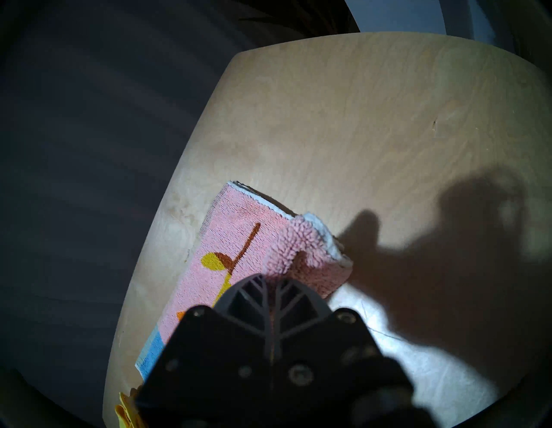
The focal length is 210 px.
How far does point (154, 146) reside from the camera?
0.824m

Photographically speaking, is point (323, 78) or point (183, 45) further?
point (183, 45)

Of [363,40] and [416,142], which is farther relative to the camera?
[363,40]

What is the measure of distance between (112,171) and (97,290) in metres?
0.597

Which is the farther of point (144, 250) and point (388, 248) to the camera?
point (144, 250)

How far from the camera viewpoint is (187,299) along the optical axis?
28.2 centimetres

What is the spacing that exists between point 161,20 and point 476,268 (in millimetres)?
1057

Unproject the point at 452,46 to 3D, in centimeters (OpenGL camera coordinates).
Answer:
(18.1, 16.7, -15.3)

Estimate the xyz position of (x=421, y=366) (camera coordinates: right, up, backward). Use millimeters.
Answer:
(106, -111, -124)

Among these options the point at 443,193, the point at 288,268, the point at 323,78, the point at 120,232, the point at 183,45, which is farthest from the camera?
the point at 120,232

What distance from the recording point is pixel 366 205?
17.9 centimetres

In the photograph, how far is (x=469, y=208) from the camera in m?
0.131

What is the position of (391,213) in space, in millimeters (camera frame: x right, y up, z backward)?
(97, 0, -166)

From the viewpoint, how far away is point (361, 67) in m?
0.216

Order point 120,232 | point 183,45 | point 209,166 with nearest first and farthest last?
point 209,166
point 183,45
point 120,232

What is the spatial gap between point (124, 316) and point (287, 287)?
528 millimetres

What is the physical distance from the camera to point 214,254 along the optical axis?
0.882 feet

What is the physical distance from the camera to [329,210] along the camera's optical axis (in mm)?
199

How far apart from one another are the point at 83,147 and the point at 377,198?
93.7cm

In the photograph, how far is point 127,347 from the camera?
400 mm

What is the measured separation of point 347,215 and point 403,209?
4.7cm

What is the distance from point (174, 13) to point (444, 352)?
110.9 cm

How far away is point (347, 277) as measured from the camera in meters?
0.149
